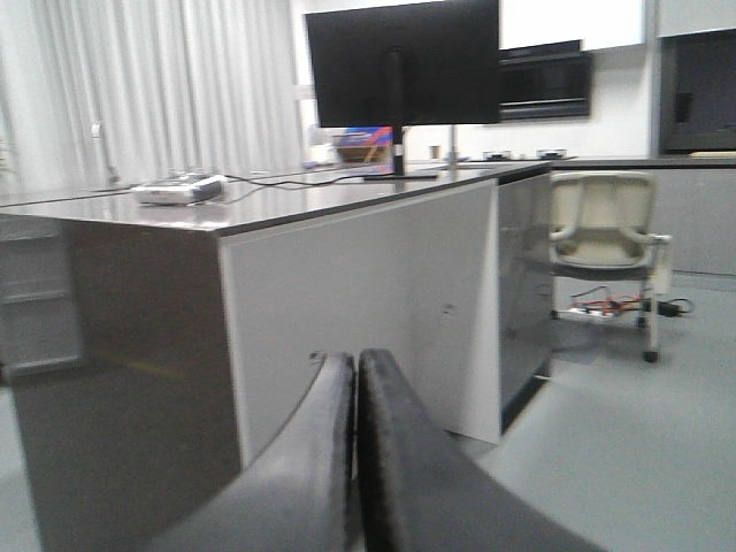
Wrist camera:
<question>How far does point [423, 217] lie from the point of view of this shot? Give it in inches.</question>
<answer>76.5 in</answer>
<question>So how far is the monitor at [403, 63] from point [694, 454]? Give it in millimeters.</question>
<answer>1381 mm</answer>
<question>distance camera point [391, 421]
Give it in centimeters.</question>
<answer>8.9 cm</answer>
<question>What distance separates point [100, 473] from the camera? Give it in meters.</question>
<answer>1.193 m</answer>
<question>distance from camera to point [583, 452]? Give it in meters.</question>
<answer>1.639 m</answer>
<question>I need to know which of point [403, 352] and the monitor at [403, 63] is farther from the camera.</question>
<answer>point [403, 352]</answer>
